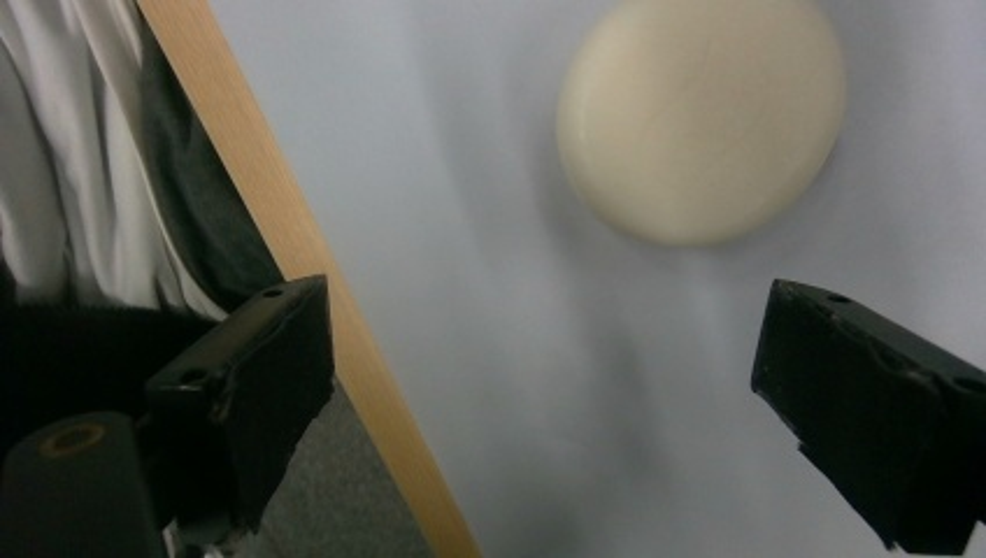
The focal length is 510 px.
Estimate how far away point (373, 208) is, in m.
0.168
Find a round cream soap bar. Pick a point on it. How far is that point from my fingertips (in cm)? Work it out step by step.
Where the fingertips would meet: pixel (532, 308), depth ~ 11.2 cm
Round cream soap bar: pixel (701, 115), depth ~ 11.4 cm
Ahead = object depth - fingertip depth = 11.4 - 11.2 = 0.2 cm
Right of the fingertips ~ 3.8 cm
Down from the fingertips ~ -4.4 cm
Straight-line distance = sqrt(ahead**2 + right**2 + down**2) = sqrt(0.2**2 + 3.8**2 + (-4.4)**2) = 5.8 cm
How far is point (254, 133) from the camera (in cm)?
18.1
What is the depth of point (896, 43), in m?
0.137
